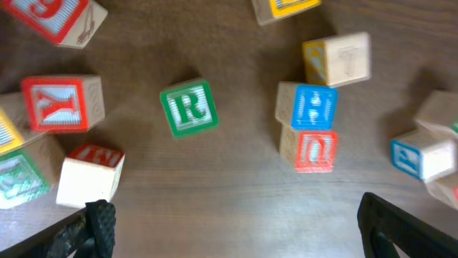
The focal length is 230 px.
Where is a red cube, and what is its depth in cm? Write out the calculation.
Position in the image: (64, 97)
Endpoints: (62, 76), (64, 132)
Apparent size = sqrt((64 - 62)^2 + (132 - 76)^2) = 56 px
True size: about 3.2 cm
Distance = focal length * true size / apparent size = 230 * 3.2 / 56 = 13.1 cm
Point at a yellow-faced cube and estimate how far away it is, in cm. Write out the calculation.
Position in the image: (336, 54)
Endpoints: (334, 37), (342, 85)
Apparent size = sqrt((342 - 334)^2 + (85 - 37)^2) = 49 px
True size: about 3.2 cm
Distance = focal length * true size / apparent size = 230 * 3.2 / 49 = 15.0 cm
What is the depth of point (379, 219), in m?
0.078
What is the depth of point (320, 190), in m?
0.215
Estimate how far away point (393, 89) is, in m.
0.199
